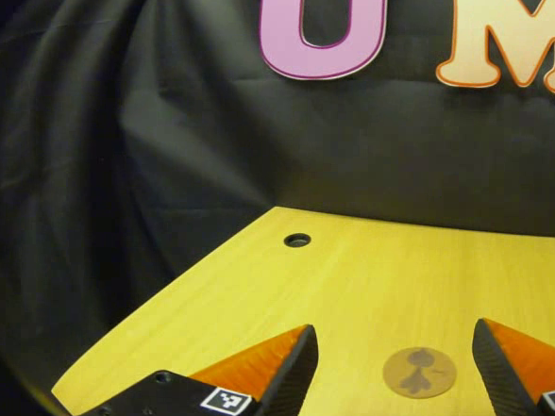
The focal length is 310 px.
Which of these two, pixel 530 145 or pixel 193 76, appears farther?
pixel 193 76

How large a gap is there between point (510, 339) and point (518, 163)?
1.748 feet

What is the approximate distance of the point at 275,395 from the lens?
0.09 m

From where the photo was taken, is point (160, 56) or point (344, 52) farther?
point (160, 56)

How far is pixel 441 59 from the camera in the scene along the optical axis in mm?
424

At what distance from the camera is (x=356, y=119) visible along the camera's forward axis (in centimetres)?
55.4

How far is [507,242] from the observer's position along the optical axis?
1.531 feet

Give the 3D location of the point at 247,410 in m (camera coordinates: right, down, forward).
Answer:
(-0.017, 0.069, 0.075)

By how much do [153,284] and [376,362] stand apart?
85.8 cm

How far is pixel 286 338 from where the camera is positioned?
5.31 inches

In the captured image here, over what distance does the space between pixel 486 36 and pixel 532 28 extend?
100 mm

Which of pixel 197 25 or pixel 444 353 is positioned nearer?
pixel 444 353

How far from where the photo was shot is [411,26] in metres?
0.42

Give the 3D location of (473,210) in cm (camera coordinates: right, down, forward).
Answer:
(40.3, 0.9, 53.2)

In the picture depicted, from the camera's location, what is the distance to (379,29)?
0.44 metres

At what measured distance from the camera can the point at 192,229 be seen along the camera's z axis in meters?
0.89

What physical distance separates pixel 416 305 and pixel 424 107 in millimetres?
401
